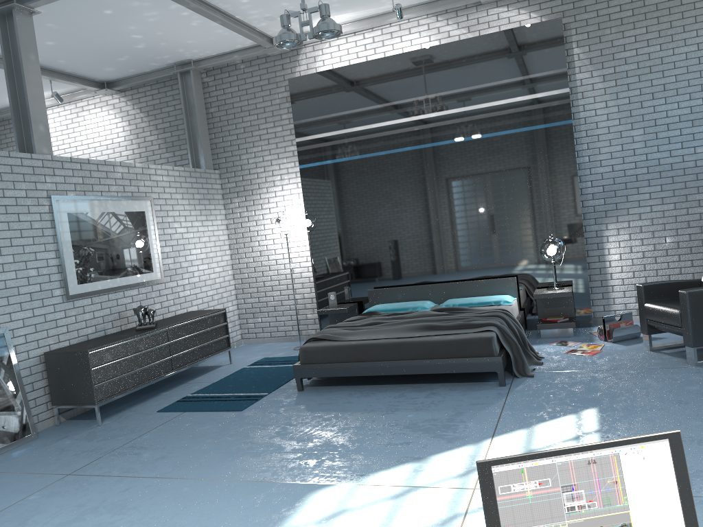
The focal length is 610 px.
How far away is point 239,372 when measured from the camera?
6.77 metres

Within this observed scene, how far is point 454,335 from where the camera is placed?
209 inches

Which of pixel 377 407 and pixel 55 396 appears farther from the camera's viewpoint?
pixel 55 396

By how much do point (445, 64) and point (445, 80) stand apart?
0.19 metres

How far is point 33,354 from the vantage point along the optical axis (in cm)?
545

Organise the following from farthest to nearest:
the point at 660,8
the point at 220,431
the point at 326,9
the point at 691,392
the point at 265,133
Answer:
the point at 265,133 > the point at 660,8 > the point at 326,9 > the point at 220,431 > the point at 691,392

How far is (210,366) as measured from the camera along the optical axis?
740cm

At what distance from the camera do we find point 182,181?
7.78 metres

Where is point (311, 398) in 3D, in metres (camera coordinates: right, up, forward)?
(-0.36, -1.20, 5.41)

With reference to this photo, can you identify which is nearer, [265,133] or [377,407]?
[377,407]

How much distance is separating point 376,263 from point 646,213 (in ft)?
10.4

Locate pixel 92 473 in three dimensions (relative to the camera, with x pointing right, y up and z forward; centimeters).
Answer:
(-177, -144, 417)

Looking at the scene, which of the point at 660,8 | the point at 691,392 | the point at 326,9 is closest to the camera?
the point at 691,392

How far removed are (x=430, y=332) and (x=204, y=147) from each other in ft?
14.9

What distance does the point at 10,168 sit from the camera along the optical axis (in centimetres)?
541

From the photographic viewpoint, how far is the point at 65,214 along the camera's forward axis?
592 cm

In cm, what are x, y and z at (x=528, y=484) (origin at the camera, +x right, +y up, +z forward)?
(31, -39, 108)

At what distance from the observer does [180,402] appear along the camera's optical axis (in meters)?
5.78

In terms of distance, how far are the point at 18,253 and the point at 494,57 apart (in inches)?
213

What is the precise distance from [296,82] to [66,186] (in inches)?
128

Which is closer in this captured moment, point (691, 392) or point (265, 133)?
point (691, 392)

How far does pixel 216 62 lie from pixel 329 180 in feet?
7.37

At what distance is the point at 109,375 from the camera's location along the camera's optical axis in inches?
218
